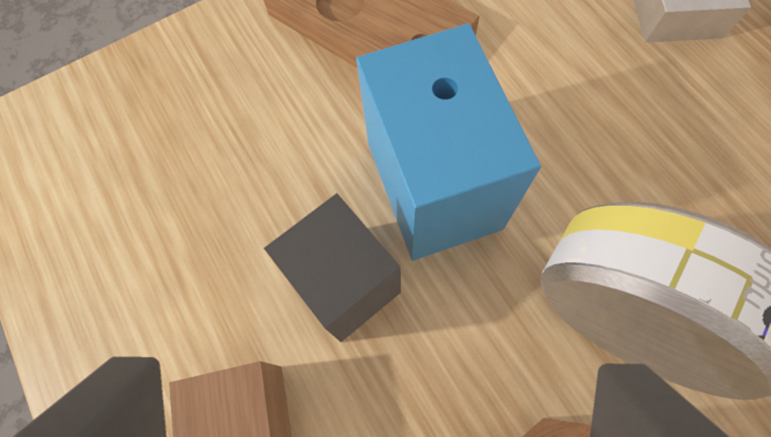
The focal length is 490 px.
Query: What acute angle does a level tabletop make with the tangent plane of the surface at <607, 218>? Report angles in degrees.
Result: 54 deg
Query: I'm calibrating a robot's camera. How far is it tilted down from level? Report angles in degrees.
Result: 70 deg
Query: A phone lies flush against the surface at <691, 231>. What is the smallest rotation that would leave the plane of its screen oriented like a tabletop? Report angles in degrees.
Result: 22 deg
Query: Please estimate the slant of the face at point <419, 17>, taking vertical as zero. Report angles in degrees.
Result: 90 deg
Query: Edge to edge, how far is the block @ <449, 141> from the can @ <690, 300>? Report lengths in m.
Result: 0.02 metres
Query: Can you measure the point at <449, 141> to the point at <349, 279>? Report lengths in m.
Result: 0.06 metres
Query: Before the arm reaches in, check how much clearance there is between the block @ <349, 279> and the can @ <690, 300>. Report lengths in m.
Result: 0.06 metres
